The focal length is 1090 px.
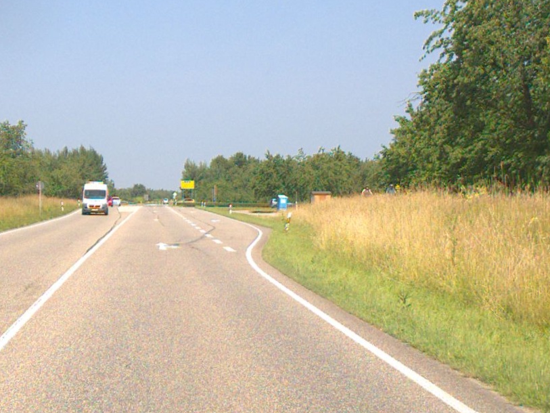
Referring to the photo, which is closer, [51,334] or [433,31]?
[51,334]

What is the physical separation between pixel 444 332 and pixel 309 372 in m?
2.75

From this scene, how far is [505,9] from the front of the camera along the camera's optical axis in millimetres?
43108

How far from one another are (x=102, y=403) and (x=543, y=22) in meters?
35.5

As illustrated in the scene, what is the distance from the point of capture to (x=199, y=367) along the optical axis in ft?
32.8

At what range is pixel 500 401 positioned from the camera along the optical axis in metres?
8.67

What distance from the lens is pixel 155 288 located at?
18251mm

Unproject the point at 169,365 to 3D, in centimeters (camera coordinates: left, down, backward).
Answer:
(97, 140, -1000)

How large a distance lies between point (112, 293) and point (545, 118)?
85.6 feet

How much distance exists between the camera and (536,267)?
49.4 ft

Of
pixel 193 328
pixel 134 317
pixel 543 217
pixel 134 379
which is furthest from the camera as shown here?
pixel 543 217

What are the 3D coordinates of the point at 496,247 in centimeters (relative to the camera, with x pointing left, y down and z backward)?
(-334, 59, -1698)

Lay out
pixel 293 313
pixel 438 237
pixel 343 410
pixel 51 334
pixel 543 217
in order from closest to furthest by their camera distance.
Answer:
pixel 343 410
pixel 51 334
pixel 293 313
pixel 543 217
pixel 438 237

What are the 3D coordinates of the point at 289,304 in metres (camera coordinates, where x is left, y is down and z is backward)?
(-0.21, 1.38, -16.25)

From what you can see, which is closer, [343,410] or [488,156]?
[343,410]

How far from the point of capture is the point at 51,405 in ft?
26.1

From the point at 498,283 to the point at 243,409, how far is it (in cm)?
914

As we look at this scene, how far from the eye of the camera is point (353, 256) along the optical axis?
89.1 ft

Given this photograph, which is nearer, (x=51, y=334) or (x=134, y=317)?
(x=51, y=334)

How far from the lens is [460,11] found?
44081mm

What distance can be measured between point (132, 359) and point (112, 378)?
1042mm

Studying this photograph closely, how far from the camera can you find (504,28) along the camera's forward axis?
42370mm

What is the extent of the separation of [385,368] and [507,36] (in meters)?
40.7
